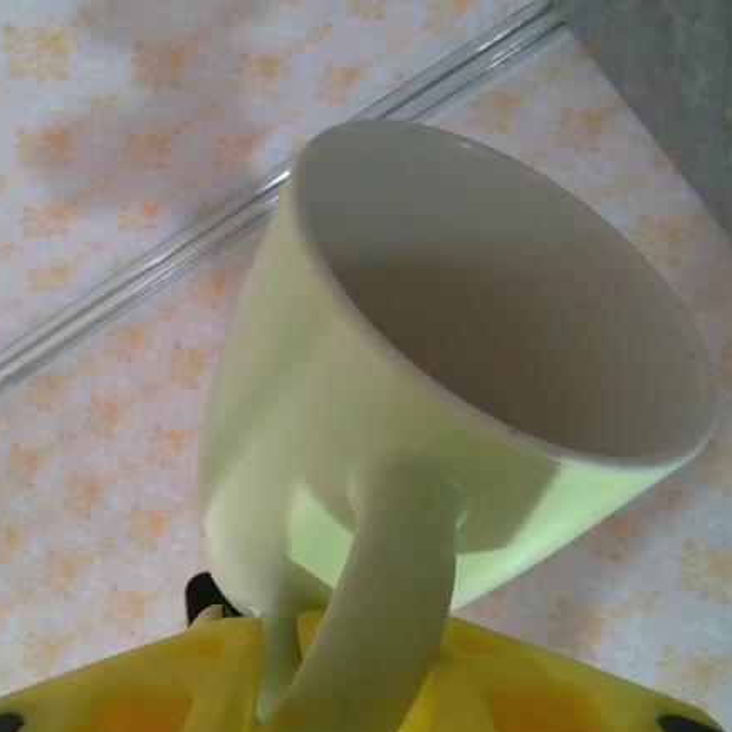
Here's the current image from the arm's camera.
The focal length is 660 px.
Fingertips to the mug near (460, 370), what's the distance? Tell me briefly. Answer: approx 6.7 centimetres
